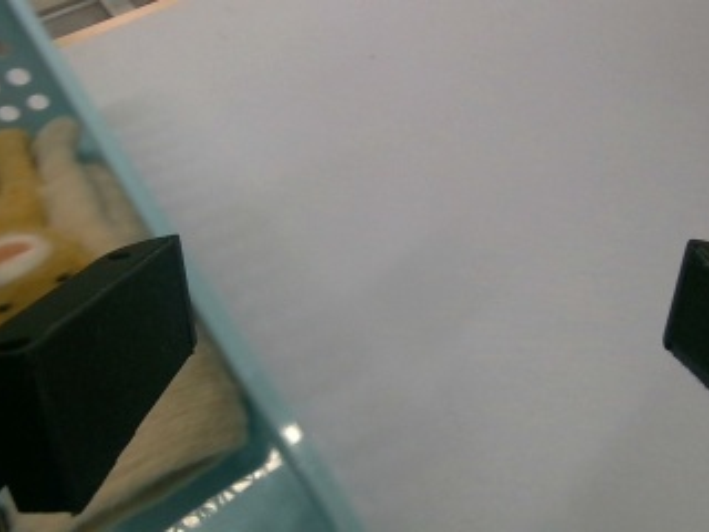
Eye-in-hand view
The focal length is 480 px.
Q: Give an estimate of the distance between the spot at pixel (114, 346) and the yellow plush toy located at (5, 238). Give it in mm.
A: 131
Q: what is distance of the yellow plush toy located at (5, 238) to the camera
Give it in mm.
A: 173
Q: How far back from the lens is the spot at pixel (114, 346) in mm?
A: 74
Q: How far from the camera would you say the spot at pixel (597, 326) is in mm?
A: 219
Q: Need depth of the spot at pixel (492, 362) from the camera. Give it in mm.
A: 212
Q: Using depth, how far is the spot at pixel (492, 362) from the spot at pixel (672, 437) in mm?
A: 82
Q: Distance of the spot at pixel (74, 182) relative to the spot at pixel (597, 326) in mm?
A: 241
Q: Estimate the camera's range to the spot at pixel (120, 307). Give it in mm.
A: 75
